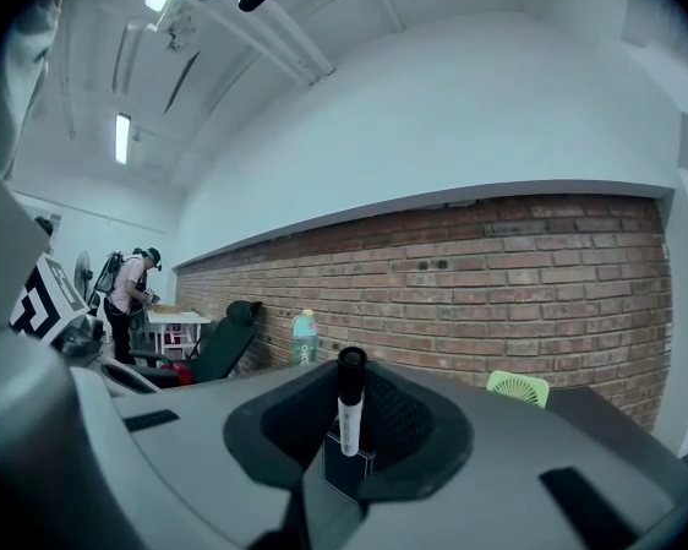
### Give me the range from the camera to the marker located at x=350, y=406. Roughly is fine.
0.11 m.

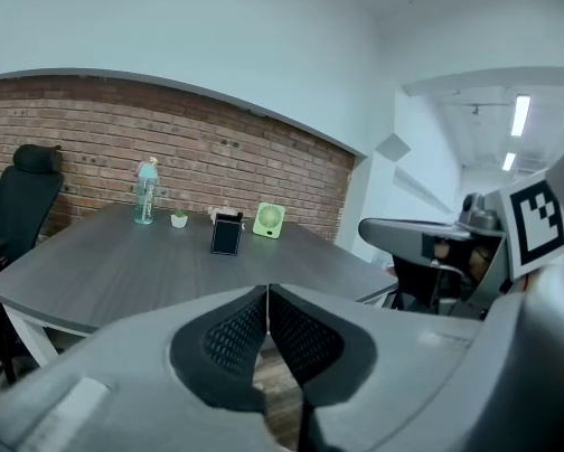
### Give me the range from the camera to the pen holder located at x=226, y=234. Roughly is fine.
0.54 m.

